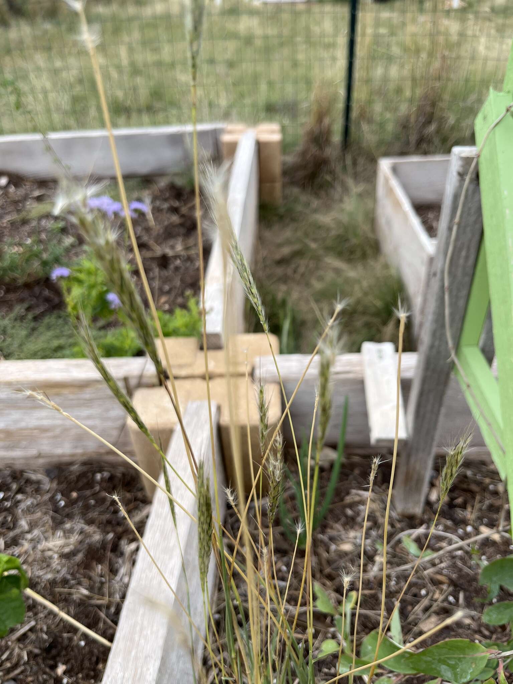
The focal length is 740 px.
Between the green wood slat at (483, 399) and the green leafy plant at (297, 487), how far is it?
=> Roughly 0.280 m
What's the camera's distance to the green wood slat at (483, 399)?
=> Roughly 0.925 m
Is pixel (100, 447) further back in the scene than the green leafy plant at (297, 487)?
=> Yes
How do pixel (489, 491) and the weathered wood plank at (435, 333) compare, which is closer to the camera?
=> The weathered wood plank at (435, 333)
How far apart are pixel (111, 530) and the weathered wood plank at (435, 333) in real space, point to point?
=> Roughly 0.571 m
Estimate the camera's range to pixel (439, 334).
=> Roughly 1.026 m
